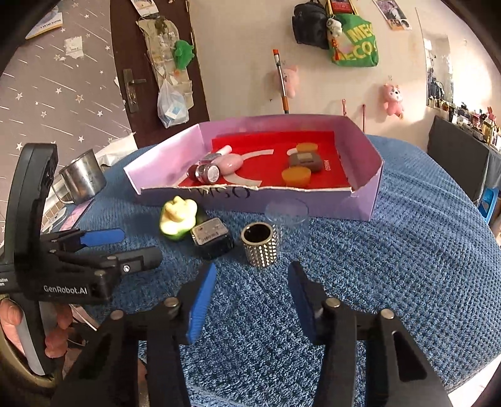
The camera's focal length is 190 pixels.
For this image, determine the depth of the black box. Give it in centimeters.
16.4 cm

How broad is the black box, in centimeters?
3.2 cm

